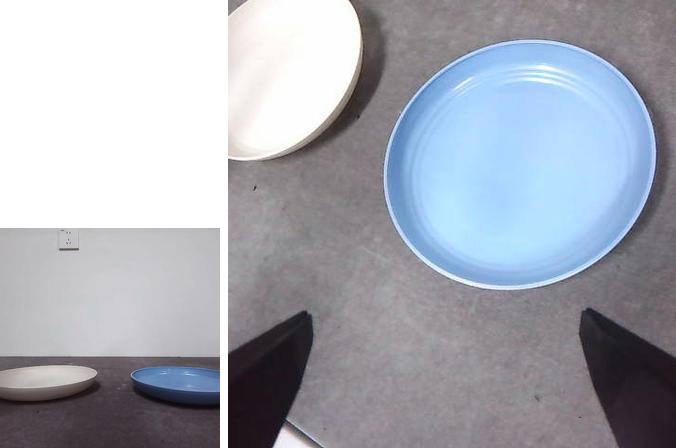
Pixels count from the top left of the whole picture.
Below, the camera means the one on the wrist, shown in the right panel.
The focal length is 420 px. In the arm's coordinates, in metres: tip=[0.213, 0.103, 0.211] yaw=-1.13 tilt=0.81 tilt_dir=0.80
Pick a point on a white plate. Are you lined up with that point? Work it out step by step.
White plate: at (276, 77)
Spot straight below the gripper: (538, 361)
Offset right in the image ≈ -0.243 m
Offset up in the image ≈ 0.278 m
Image right, in the arm's axes = (cos(yaw), sin(yaw)) = (cos(-1.13), sin(-1.13)) = (0.427, -0.904)
Image up, in the arm's axes = (-sin(yaw), cos(yaw)) = (0.904, 0.427)
Move = offset right × image right + offset up × image up = -0.243 × (0.427, -0.904) + 0.278 × (0.904, 0.427) = (0.148, 0.338) m
Goal = tip + move = (0.213, 0.103) + (0.148, 0.338) = (0.361, 0.441) m
Length of the move = √(0.148² + 0.338²) = 0.369 m
Lined up (within 0.02 m)? 0.369 ≥ 0.02, so no
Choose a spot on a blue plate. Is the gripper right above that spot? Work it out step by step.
Blue plate: at (520, 163)
Spot straight below the gripper: (538, 361)
Offset right in the image ≈ -0.002 m
Offset up in the image ≈ 0.148 m
Image right, in the arm's axes = (cos(yaw), sin(yaw)) = (cos(-1.13), sin(-1.13)) = (0.427, -0.904)
Image up, in the arm's axes = (-sin(yaw), cos(yaw)) = (0.904, 0.427)
Move = offset right × image right + offset up × image up = -0.002 × (0.427, -0.904) + 0.148 × (0.904, 0.427) = (0.133, 0.065) m
Goal = tip + move = (0.213, 0.103) + (0.133, 0.065) = (0.346, 0.168) m
Length of the move = √(0.133² + 0.065²) = 0.148 m
Lined up (within 0.02 m)? 0.148 ≥ 0.02, so no
